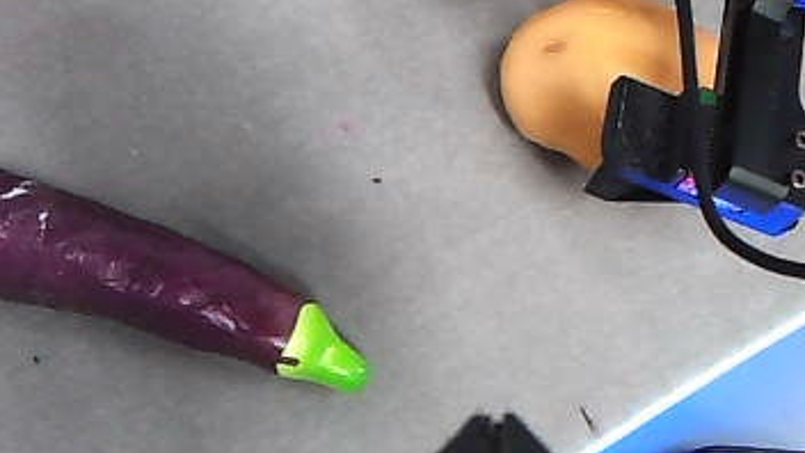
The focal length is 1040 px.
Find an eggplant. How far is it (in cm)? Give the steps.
Position in the image: (99, 259)
Endpoints: (102, 317), (128, 215)
Size in the image = √((128 - 102)² + (317 - 215)²) = 105 px
Real size ≈ 3.3 cm
Distance = focal length · real size / size in the image = 1040 · 3.3 / 105 = 32.7 cm
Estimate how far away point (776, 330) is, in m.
0.39
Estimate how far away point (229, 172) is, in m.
0.38
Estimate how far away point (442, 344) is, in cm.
36.9
